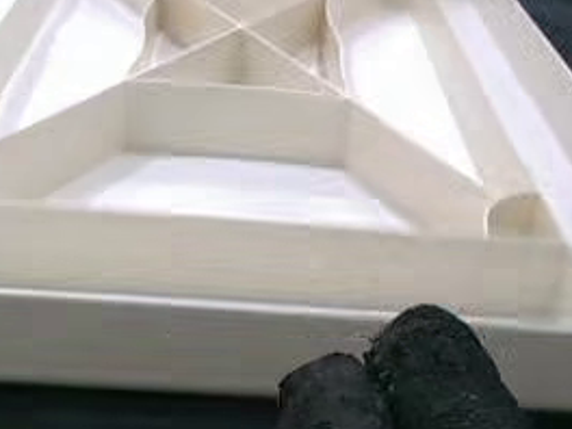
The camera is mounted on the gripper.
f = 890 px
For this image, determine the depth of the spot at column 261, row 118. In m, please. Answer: 0.327 m
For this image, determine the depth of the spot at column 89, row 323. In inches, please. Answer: 8.3 in
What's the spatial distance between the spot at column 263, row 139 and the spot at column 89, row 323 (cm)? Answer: 13.6 cm
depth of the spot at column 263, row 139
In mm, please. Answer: 331 mm
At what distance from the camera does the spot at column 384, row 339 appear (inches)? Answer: 3.8 in
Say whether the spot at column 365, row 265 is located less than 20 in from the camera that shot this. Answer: yes
